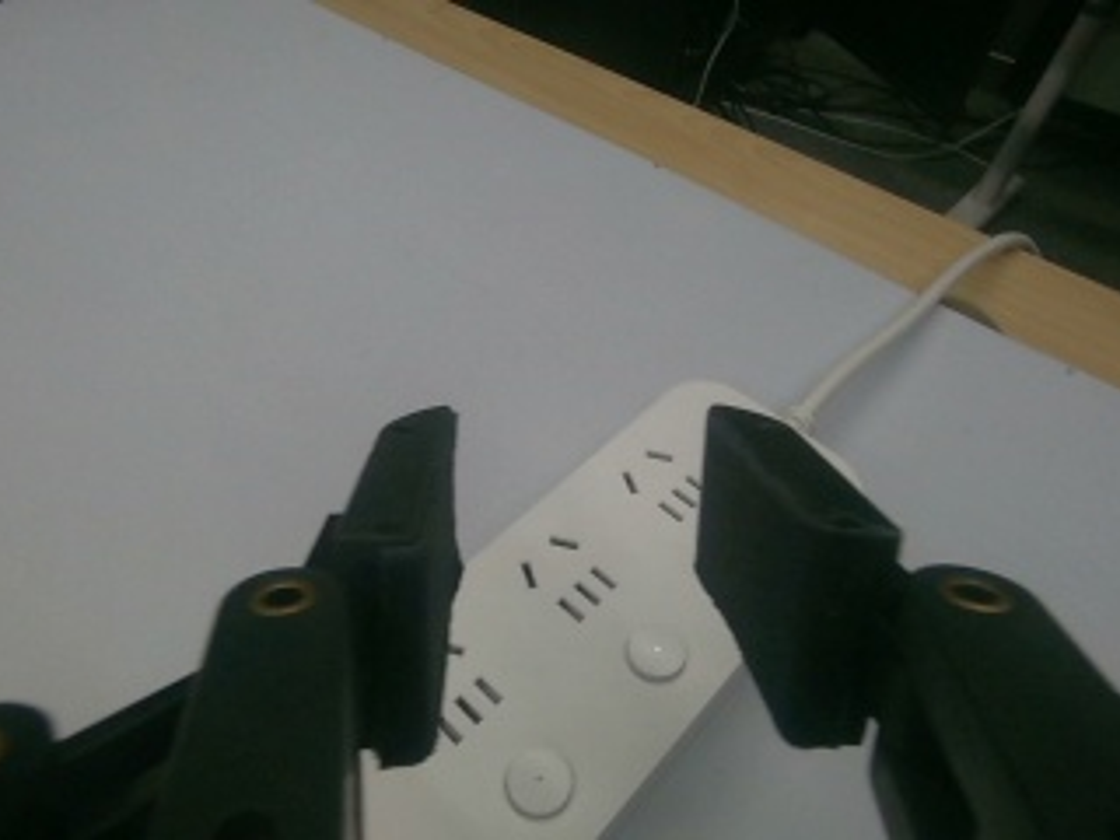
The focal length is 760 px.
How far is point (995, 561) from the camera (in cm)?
24.2
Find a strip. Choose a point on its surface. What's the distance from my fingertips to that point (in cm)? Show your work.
Where the fingertips would meet: pixel (556, 463), depth ≈ 11.2 cm
Strip: pixel (596, 614), depth ≈ 19.1 cm
Ahead = object depth - fingertip depth = 19.1 - 11.2 = 7.9 cm
Right of the fingertips ≈ 1.7 cm
Down from the fingertips ≈ 4.2 cm
Total distance = √(ahead² + right² + down²) = √(7.9² + 1.7² + 4.2²) = 9.1 cm
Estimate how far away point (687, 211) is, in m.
0.357
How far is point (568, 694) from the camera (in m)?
0.178
